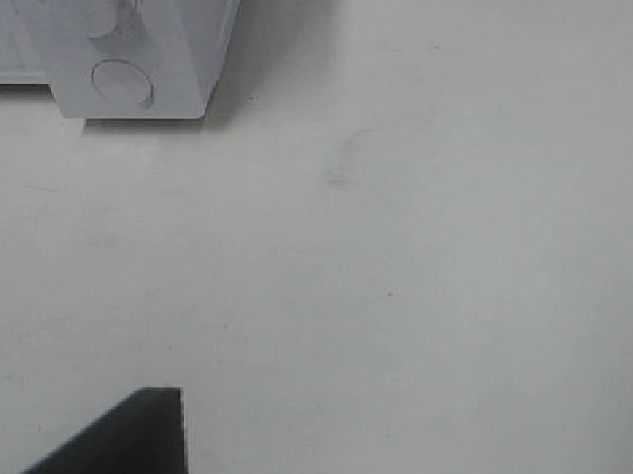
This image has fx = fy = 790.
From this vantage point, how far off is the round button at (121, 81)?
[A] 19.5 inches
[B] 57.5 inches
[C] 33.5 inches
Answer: [A] 19.5 inches
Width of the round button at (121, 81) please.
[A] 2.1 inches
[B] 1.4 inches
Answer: [B] 1.4 inches
